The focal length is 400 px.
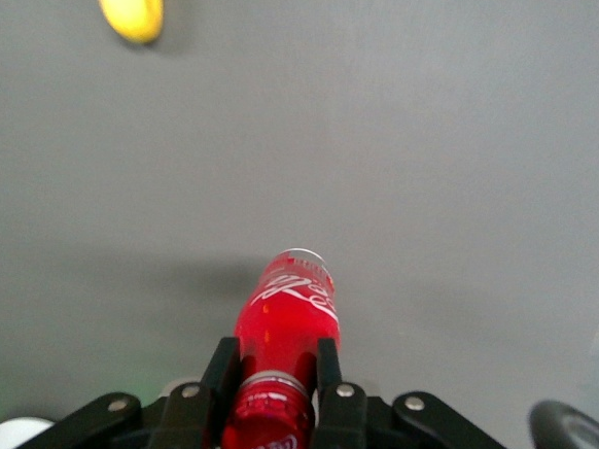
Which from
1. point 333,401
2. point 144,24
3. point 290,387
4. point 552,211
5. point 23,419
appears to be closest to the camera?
point 333,401

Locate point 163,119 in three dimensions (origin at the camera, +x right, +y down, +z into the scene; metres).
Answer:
(-0.151, -0.116, 0.436)

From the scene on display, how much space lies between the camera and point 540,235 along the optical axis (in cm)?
46.6

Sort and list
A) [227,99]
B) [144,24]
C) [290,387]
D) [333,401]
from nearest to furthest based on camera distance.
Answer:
[333,401]
[290,387]
[144,24]
[227,99]

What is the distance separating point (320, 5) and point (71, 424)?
429 mm

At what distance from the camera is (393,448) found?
0.315ft

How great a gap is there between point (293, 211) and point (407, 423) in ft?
1.212

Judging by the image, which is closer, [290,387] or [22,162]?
[290,387]

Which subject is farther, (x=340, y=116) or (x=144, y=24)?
(x=340, y=116)

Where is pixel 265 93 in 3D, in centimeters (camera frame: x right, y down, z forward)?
(-3.8, -14.3, 43.1)

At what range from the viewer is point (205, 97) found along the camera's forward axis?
0.431 m

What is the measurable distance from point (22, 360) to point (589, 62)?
75.5 cm

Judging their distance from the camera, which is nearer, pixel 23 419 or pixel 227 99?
pixel 227 99

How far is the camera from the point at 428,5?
414 mm

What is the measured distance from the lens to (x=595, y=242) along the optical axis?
0.469 metres

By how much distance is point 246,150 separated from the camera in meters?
0.444

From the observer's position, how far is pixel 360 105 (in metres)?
0.435

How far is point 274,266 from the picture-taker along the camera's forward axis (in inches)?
9.43

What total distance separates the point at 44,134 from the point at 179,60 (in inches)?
6.86

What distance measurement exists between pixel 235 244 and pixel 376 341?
0.211m

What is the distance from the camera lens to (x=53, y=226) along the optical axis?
460 mm

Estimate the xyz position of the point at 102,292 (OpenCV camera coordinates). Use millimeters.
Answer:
(-239, 83, 477)

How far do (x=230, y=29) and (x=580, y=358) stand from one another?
1.898ft
